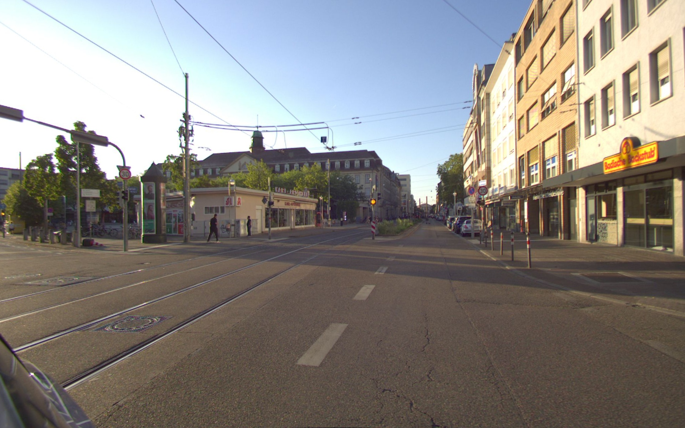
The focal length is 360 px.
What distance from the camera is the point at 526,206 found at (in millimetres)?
30209

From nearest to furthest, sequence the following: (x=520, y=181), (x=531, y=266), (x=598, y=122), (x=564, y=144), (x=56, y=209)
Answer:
(x=531, y=266), (x=598, y=122), (x=564, y=144), (x=520, y=181), (x=56, y=209)

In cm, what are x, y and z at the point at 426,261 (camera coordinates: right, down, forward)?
(322, 172, 1281)

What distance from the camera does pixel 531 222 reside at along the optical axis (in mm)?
27659

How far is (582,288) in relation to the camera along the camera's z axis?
25.2ft

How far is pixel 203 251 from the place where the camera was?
720 inches

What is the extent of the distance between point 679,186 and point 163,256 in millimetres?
19617

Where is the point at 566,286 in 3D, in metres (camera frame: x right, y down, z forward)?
(5.07, 1.58, 7.87)

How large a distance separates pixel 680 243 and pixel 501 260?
5.02m

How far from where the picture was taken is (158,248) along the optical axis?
2175 cm

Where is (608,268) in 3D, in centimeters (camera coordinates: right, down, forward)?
(744, 148, 975)

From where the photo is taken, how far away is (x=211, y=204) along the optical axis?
1189 inches

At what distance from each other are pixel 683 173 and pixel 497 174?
30.2 meters

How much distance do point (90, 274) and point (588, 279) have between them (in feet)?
43.8

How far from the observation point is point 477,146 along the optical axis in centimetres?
5195

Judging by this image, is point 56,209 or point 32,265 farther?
point 56,209

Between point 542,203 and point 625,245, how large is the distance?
11.0m

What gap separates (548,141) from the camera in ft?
76.2

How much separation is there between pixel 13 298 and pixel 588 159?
842 inches

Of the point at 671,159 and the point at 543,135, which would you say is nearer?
the point at 671,159

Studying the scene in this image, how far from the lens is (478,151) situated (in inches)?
1909

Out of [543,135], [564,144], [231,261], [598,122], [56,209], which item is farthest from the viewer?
[56,209]

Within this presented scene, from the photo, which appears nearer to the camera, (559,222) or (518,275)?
(518,275)
